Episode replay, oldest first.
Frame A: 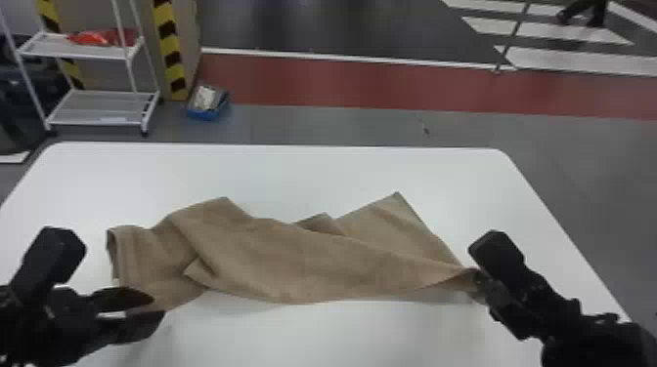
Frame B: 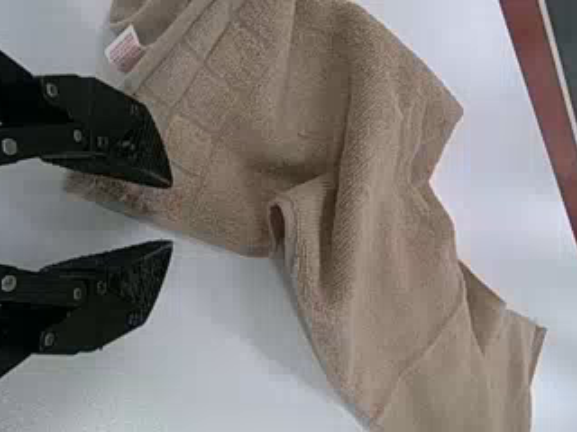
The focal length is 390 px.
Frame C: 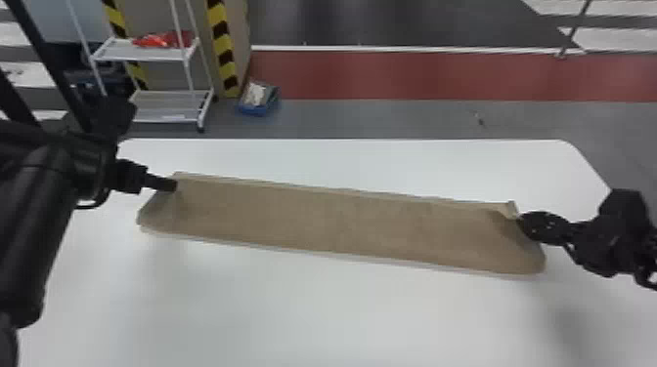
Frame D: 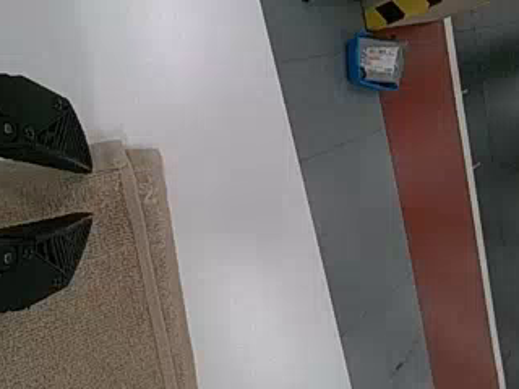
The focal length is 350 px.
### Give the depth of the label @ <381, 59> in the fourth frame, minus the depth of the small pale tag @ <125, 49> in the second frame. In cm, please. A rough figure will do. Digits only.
139

